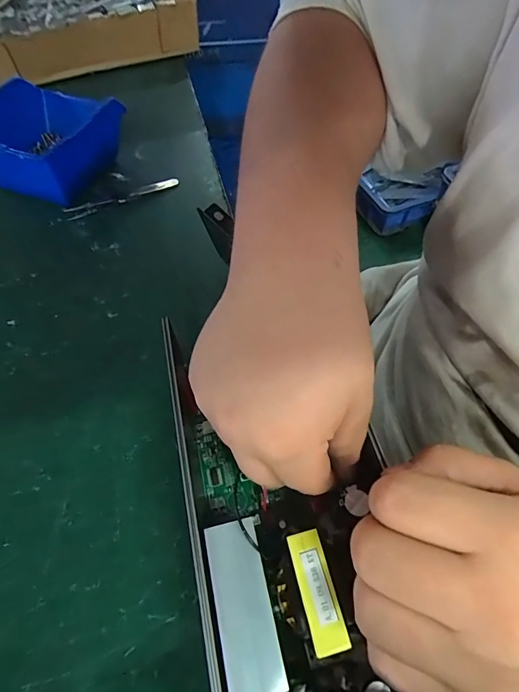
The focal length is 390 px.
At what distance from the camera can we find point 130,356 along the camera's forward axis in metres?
0.305

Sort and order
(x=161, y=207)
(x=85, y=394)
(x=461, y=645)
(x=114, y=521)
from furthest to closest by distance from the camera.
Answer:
(x=161, y=207) > (x=85, y=394) > (x=114, y=521) > (x=461, y=645)

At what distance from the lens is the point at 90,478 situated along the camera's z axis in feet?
0.844

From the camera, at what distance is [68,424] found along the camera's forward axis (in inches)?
10.99

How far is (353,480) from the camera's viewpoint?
0.670 feet

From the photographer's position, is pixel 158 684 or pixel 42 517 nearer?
pixel 158 684

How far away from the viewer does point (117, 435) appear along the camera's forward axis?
0.894ft

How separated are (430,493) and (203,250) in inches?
11.81

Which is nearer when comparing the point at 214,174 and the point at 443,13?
the point at 443,13

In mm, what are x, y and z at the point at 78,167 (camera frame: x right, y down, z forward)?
(-188, -185, 409)

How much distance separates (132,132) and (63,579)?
0.486m

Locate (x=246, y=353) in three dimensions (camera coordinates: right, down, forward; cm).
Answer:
(-0.5, 0.3, 17.0)

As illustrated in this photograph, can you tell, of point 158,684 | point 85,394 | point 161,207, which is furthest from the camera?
point 161,207

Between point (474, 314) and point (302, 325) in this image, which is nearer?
point (302, 325)

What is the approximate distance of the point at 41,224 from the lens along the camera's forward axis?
388 millimetres

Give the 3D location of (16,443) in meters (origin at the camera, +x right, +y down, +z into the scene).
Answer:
(-0.166, 0.067, 0.270)

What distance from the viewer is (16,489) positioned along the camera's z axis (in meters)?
0.253

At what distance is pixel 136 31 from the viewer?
20.29 inches

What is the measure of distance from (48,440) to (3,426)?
0.035m

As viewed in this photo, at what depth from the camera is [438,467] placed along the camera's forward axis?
0.568ft

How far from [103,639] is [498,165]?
1.046 feet

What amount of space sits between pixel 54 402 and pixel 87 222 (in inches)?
7.51

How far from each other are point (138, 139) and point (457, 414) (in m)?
0.463
